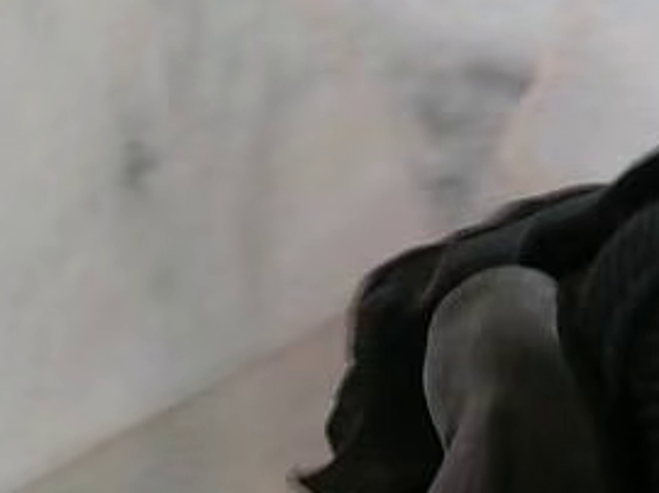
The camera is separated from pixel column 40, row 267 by 70 centimetres.
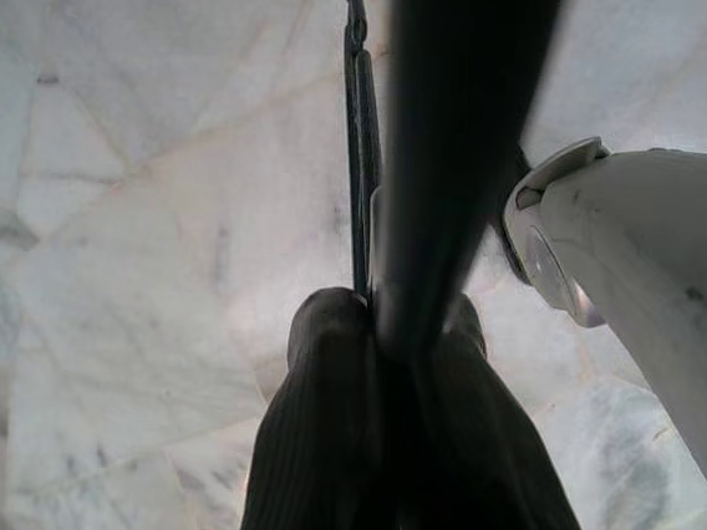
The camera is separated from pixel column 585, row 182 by 26 centimetres.
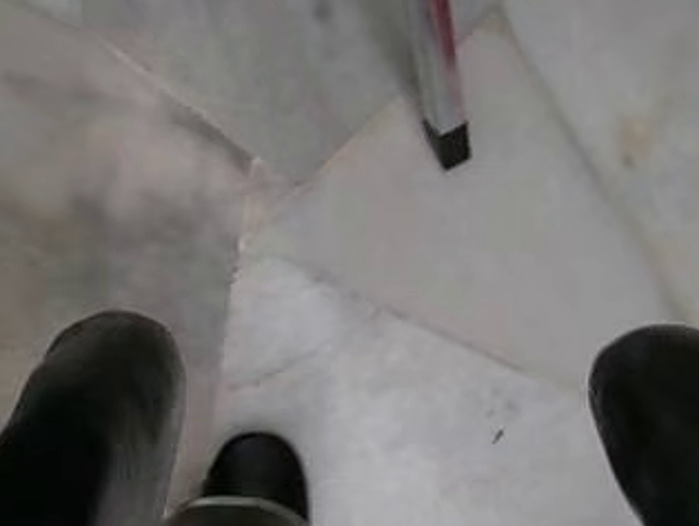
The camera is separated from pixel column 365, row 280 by 64 centimetres.
